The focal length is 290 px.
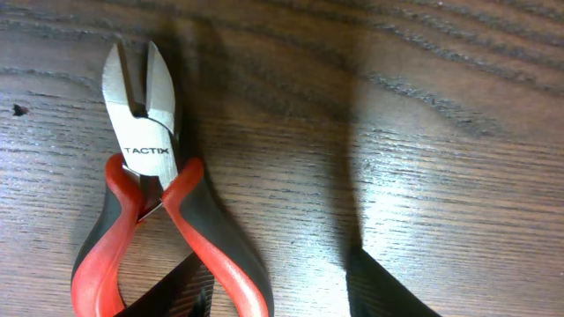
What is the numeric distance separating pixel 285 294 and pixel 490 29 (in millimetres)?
102

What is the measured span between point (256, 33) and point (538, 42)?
62 millimetres

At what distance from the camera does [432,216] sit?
3.45 inches

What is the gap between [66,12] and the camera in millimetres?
60

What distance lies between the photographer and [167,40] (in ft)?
0.207

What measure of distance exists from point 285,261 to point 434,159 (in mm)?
57

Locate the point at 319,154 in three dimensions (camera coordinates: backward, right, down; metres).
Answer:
(-0.077, 0.011, -0.001)

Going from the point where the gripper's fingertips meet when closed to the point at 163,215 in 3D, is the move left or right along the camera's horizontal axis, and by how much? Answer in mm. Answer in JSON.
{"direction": "left", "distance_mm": 35}

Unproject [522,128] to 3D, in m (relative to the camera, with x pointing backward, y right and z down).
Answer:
(-0.073, 0.062, -0.008)

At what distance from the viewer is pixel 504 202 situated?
0.279 ft

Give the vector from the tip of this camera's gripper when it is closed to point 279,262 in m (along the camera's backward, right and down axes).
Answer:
(-0.004, 0.000, 0.002)

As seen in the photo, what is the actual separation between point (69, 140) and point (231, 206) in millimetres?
47

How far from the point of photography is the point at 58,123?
7.3 cm

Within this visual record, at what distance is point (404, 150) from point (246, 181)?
0.044m

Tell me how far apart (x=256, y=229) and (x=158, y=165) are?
3.7cm

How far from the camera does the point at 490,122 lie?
0.237ft

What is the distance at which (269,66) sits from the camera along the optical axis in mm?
66

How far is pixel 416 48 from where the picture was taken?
6.4cm

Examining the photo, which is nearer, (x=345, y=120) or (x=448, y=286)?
(x=345, y=120)

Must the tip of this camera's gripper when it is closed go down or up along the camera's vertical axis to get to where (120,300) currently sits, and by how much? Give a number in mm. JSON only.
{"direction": "down", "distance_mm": 19}

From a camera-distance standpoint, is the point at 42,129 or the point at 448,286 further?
the point at 448,286

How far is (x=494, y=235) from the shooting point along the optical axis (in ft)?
0.301

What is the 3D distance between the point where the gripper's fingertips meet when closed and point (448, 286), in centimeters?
6.4

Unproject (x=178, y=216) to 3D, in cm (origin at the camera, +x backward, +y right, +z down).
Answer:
(-7.5, -2.6, 1.5)

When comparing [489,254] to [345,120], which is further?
[489,254]
